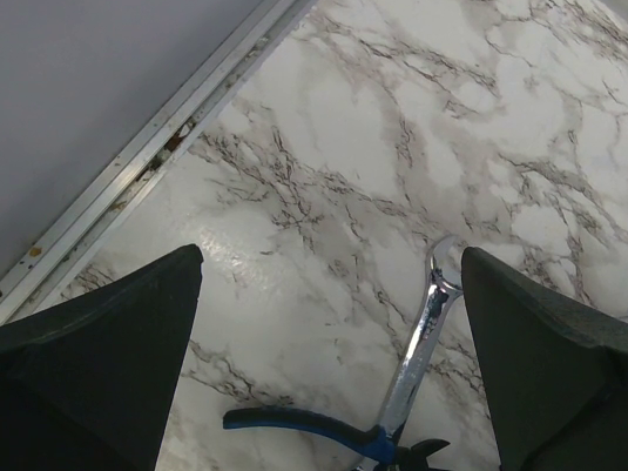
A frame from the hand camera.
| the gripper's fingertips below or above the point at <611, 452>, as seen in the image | Above |
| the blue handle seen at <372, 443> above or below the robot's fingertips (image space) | Below |
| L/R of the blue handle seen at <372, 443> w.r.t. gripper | Right |
